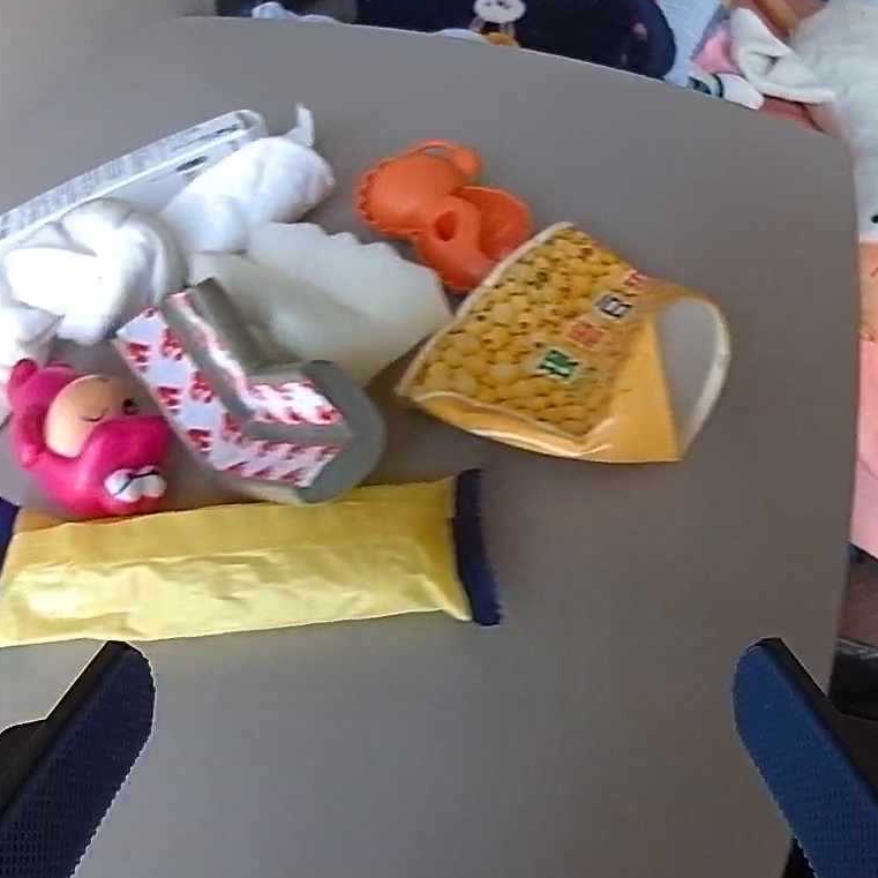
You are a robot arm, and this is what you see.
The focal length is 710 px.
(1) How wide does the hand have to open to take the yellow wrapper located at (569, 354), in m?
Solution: From the image, the width of the yellow wrapper located at (569, 354) is estimated at 0.085 m.
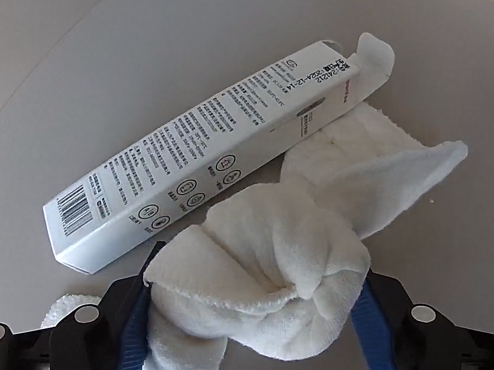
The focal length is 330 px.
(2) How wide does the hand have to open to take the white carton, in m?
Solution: From the image, the width of the white carton is estimated at 0.034 m.
